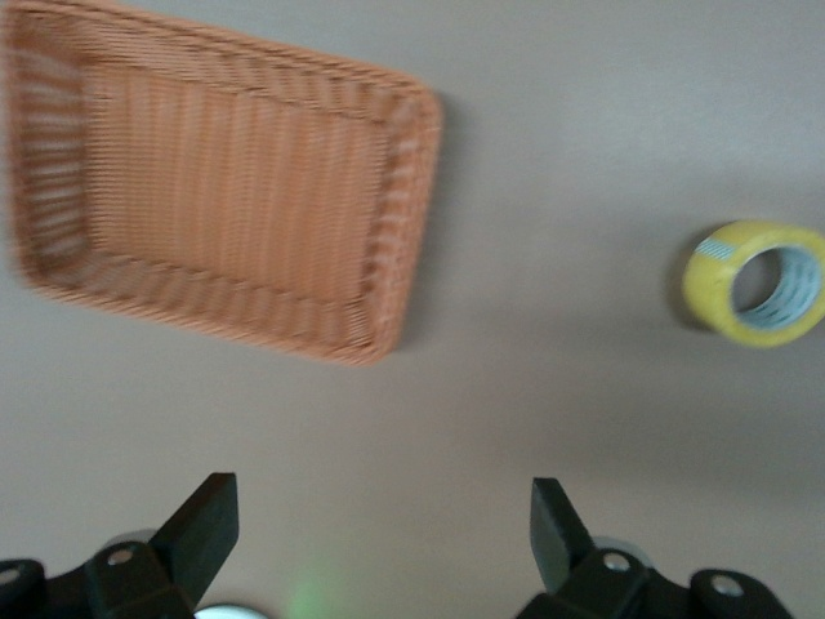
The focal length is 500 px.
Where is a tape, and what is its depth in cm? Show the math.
Position in the image: (792, 310)
Edges: (753, 221), (753, 346)
Span in pixels = 346 - 221 = 125 px
Physical span ~ 11.4 cm
Distance = focal length * physical span / span in pixels = 500 * 11.4 / 125 = 45.6 cm
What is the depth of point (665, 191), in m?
0.456
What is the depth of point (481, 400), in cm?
52.4
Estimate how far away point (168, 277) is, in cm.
47.5
